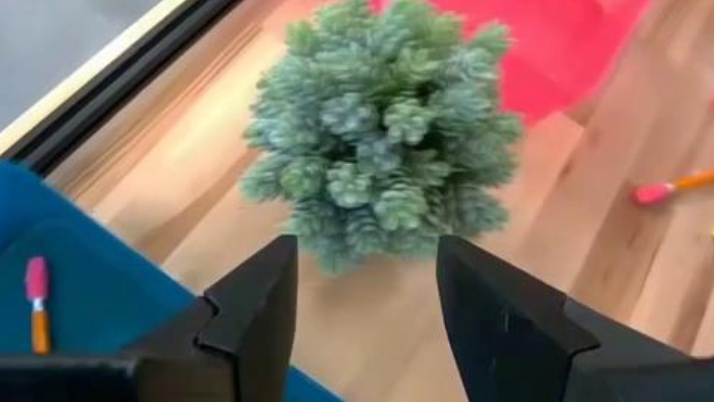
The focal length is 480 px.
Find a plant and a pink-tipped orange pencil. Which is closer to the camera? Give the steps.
Plant: at (383, 133), depth ≈ 20.4 cm
Pink-tipped orange pencil: at (36, 274), depth ≈ 27.5 cm
Comparison: 20.4 < 27.5
Answer: plant
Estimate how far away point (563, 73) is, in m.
0.39
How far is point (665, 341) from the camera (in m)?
0.32
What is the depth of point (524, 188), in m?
0.35
